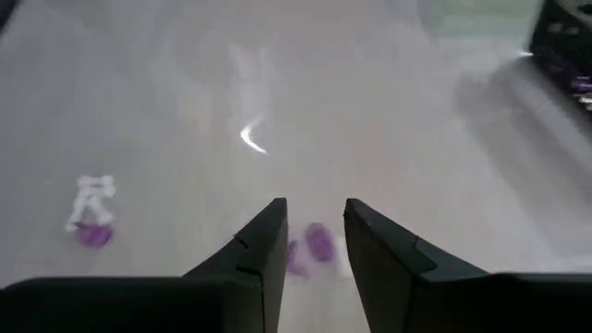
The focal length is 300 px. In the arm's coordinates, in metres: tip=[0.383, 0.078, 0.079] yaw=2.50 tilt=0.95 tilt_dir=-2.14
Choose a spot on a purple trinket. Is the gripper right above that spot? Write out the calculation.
Purple trinket: at (314, 242)
Where the gripper would land: (326, 271)
Error right in the image ≈ -0.007 m
Error up in the image ≈ 0.017 m
Image right, in the arm's axes = (cos(yaw), sin(yaw)) = (cos(2.50), sin(2.50)) = (-0.801, 0.598)
Image up, in the arm's axes = (-sin(yaw), cos(yaw)) = (-0.598, -0.801)
Move = error right × image right + error up × image up = -0.007 × (-0.801, 0.598) + 0.017 × (-0.598, -0.801) = (-0.005, -0.018) m
New position = tip + move = (0.383, 0.078) + (-0.005, -0.018) = (0.378, 0.060) m
Distance to move = √((-0.005)² + (-0.018)²) = 0.019 m
Lined up (within 0.02 m)? 0.019 < 0.02, so yes
